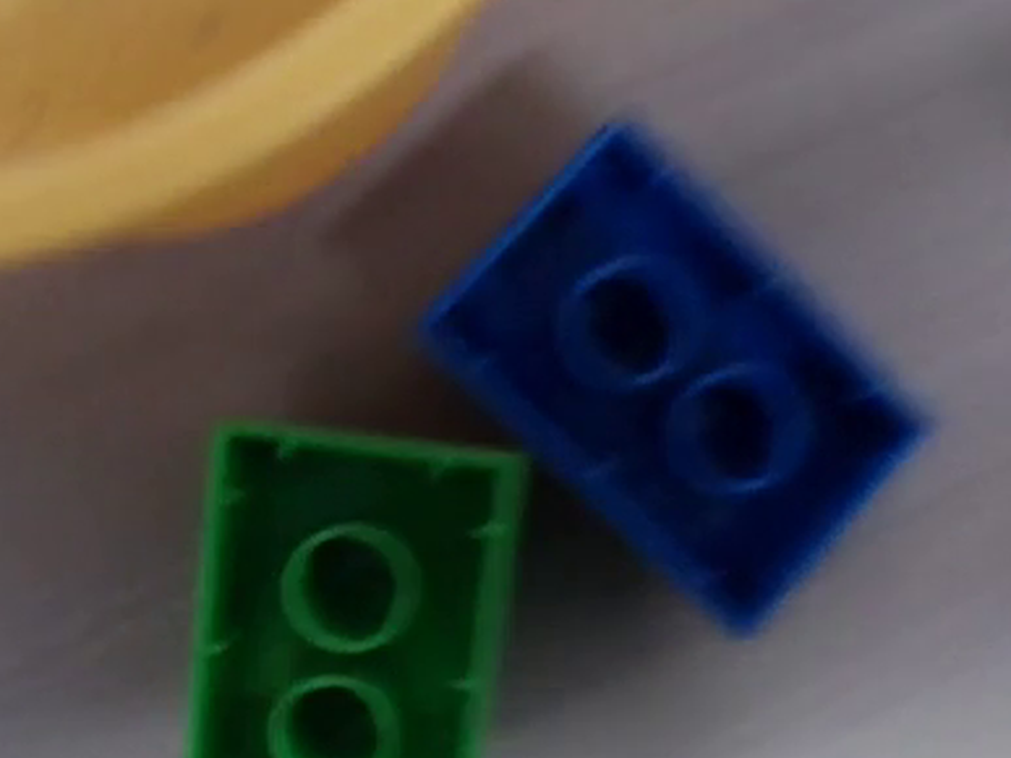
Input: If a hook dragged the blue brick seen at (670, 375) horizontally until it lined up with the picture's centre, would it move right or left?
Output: left
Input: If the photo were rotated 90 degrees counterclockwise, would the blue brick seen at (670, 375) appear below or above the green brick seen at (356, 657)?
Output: above
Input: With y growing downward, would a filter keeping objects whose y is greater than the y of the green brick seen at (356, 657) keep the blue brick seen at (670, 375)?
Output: no
